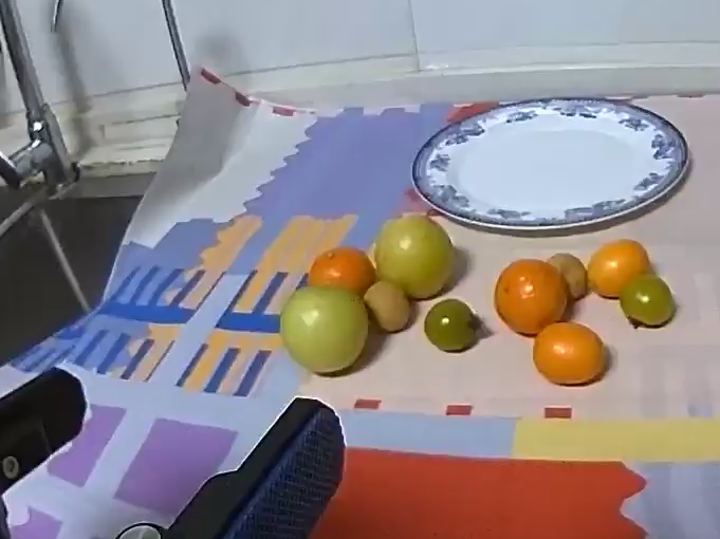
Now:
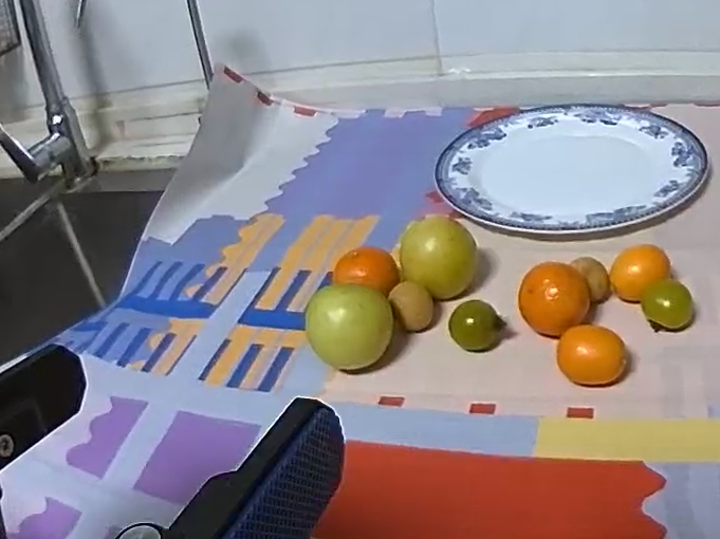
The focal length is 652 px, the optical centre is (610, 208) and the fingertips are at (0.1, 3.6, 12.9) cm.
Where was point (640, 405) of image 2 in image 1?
[619, 404]
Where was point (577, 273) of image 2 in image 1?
[554, 269]
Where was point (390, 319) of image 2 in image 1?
[365, 320]
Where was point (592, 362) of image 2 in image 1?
[569, 360]
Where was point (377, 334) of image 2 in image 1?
[352, 336]
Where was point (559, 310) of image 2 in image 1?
[536, 308]
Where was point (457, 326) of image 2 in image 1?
[433, 325]
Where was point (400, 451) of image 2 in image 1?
[376, 455]
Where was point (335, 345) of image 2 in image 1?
[310, 347]
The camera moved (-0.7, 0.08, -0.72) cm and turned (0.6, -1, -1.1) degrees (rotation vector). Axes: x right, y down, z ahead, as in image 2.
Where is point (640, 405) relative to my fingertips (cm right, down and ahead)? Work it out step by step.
Match in image 1: (619, 404)
Lens distortion: too large to triangulate
Estimated depth ≈ 31.6 cm
Right of the camera ≈ 1.5 cm
Down from the camera ≈ 9.8 cm
Offset = (right, down, depth) - fingertips = (1.5, 9.8, 31.6) - (0.1, 3.6, 12.9) = (1.4, 6.2, 18.7) cm
Between the fingers? no
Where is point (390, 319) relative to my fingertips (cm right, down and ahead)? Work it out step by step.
Match in image 1: (365, 320)
Lens distortion: too large to triangulate
Estimated depth ≈ 33.7 cm
Right of the camera ≈ -11.9 cm
Down from the camera ≈ 6.0 cm
Offset = (right, down, depth) - fingertips = (-11.9, 6.0, 33.7) - (0.1, 3.6, 12.9) = (-12.0, 2.4, 20.8) cm
Between the fingers? no
